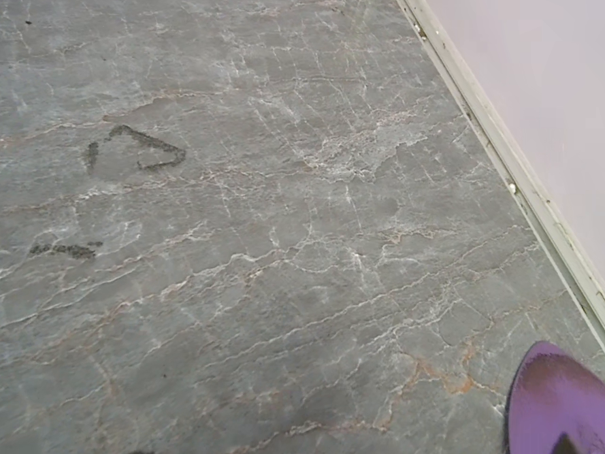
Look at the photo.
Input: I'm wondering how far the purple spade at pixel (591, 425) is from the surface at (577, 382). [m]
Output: About 0.022 meters apart.
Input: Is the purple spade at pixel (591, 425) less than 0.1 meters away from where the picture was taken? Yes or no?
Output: no
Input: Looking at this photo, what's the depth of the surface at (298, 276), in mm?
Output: Roughly 239 millimeters.
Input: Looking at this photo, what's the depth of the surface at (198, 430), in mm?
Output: The surface at (198, 430) sits about 193 millimeters away.
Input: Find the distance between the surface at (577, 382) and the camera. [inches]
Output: 8.6 inches from the camera.
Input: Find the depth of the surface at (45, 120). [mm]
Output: Depth: 262 millimeters.
